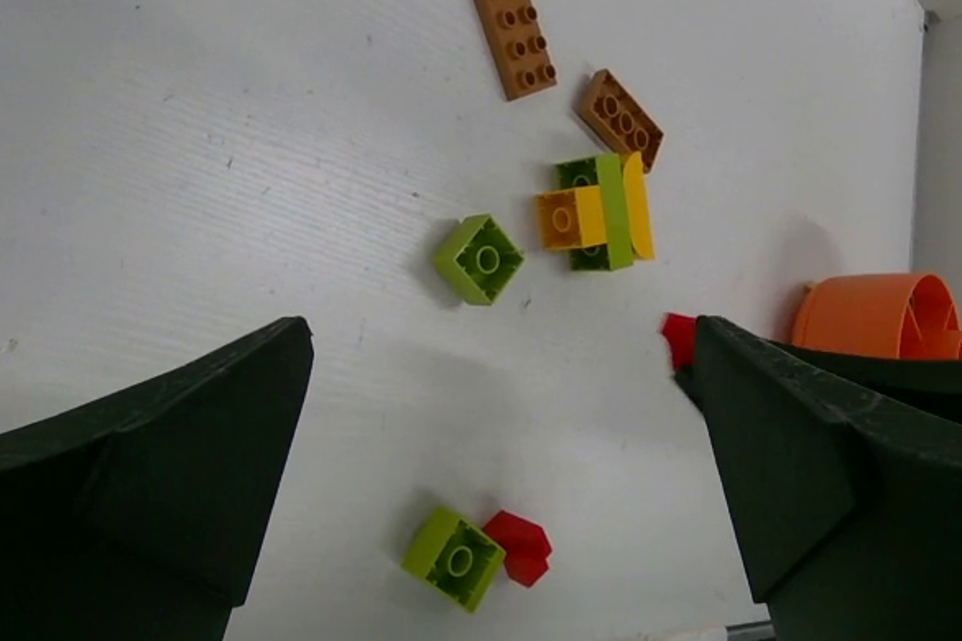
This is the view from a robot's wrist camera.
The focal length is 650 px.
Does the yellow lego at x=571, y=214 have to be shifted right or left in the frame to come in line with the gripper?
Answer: Left
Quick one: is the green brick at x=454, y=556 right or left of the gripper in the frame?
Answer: Left
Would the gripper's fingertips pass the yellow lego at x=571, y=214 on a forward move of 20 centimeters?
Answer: Yes
